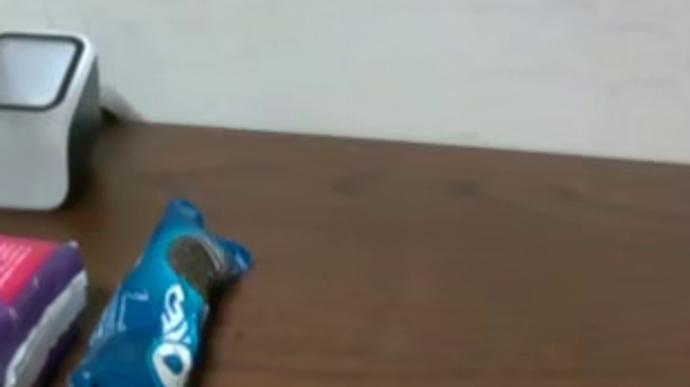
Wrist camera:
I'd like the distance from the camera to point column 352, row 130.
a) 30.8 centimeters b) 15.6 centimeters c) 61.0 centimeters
c
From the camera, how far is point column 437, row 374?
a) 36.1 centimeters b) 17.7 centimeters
a
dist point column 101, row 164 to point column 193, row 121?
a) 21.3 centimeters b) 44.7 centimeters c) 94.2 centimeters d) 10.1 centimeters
d
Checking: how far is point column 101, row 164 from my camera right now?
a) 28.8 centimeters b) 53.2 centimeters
b
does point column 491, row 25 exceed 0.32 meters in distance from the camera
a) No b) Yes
b
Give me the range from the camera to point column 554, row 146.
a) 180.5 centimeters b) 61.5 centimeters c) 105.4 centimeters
b
